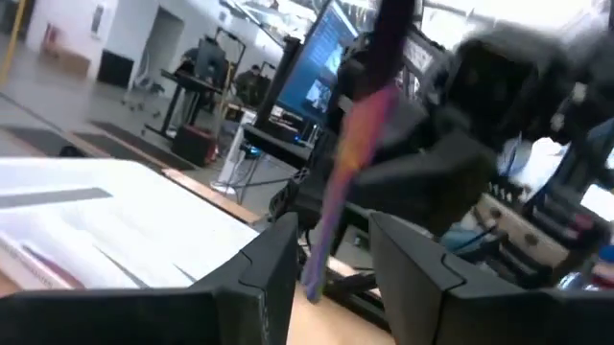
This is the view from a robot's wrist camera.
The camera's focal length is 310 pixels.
[request] The spot at pixel <121, 147> — depth, in inches? Just the number.
[reply] 124
[request] Pick the nearer of the spot at pixel <554, 65> and the spot at pixel <145, 54>.
[reply] spot at pixel <554, 65>
[request] Depth reading at the spot at pixel <386, 147>, in inches? Just the number.
[reply] 8
[request] How far does the spot at pixel <234, 115> lie from the point of view of this shot, in inches? Just the number.
[reply] 175
